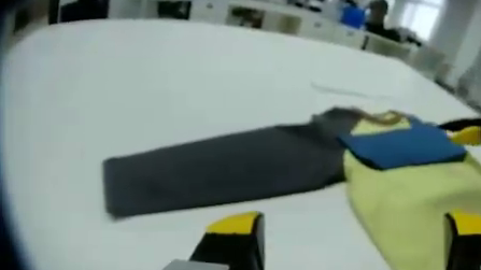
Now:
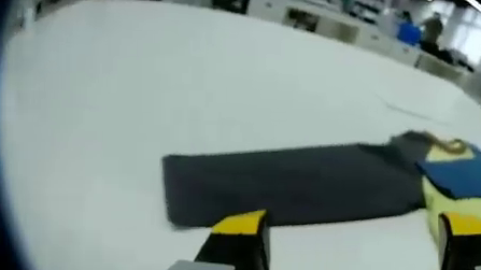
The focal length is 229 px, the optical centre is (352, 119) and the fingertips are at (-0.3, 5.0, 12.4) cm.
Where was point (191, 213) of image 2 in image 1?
[127, 205]
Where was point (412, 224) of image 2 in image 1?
[332, 197]
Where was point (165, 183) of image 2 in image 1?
[104, 182]
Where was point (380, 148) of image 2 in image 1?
[298, 127]
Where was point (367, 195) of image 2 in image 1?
[281, 172]
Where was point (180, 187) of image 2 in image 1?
[117, 184]
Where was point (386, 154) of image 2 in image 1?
[303, 132]
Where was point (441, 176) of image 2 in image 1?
[366, 148]
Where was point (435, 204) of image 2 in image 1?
[355, 176]
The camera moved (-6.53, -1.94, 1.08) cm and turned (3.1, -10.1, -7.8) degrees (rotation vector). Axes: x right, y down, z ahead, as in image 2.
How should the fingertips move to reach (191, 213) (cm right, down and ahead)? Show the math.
Match in image 1: (127, 205)
Lens distortion: significant, but it mostly cancels in the depth
Corrected for the turn = (127, 205) rotated by (-3.1, 10.1, 7.8) degrees = (184, 181)
Shift in y = 181 - 213 = -32 px
Pixels from centre = 181 - 119 = 62 px
Depth = (focal length * move down - pixels from centre * move ahead) / shift = (229 * (-1.94) - 62 * 1.08) / (-32) = (-444.26 - 66.96) / (-32) = -511.22 / (-32) = 16.0 cm
Right of the camera ~ -14.9 cm
Down from the camera ~ 8.7 cm
Offset = (right, down, depth) - fingertips = (-14.9, 8.7, 16.0) - (-0.3, 5.0, 12.4) = (-14.6, 3.7, 3.6) cm
Is that point where the fingertips would close? no
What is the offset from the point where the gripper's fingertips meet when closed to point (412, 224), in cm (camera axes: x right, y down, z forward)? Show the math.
Match in image 1: (332, 197)
Lens distortion: too large to triangulate
Depth by eye ~ 24.7 cm
Right of the camera ~ 7.1 cm
Down from the camera ~ 12.5 cm
Offset = (right, down, depth) - fingertips = (7.1, 12.5, 24.7) - (-0.3, 5.0, 12.4) = (7.4, 7.5, 12.3) cm
Is that point where the fingertips would close? no
